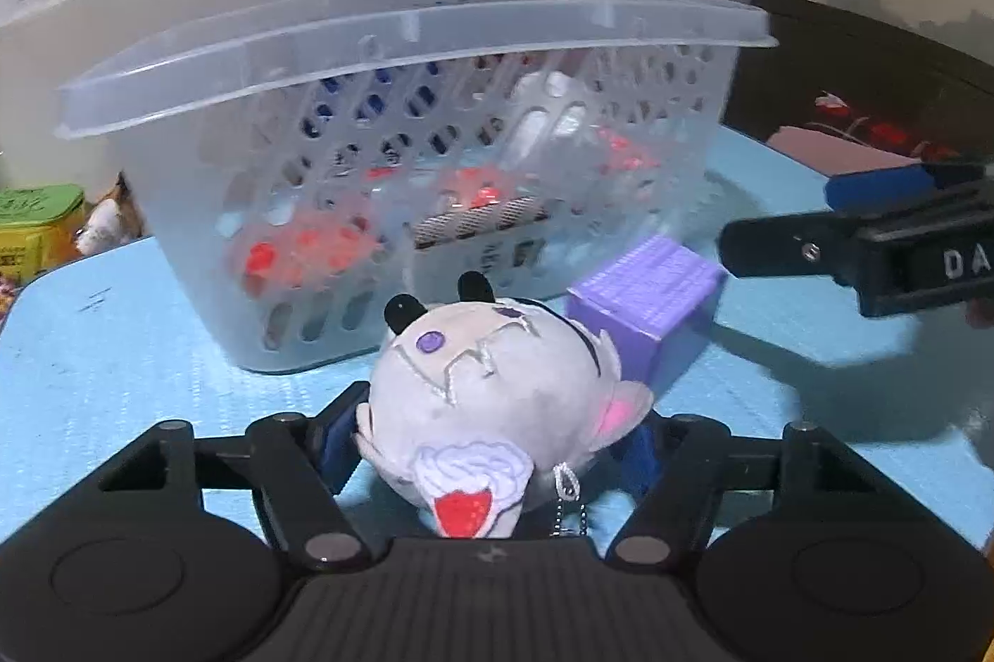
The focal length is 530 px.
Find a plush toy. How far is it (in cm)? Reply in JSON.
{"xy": [488, 413], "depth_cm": 11.4}
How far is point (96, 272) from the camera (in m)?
0.267
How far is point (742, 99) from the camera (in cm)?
114.0
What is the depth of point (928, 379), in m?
0.174
